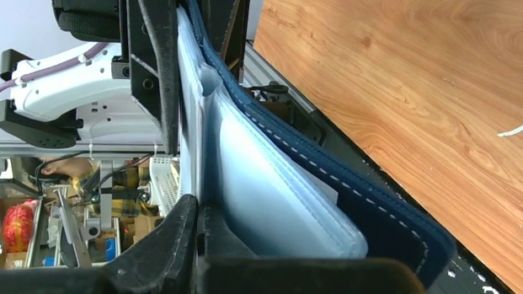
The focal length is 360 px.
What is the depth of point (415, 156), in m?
0.38
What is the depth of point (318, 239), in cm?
8.7
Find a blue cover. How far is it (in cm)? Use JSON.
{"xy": [407, 237], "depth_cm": 8.7}
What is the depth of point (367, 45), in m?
0.44
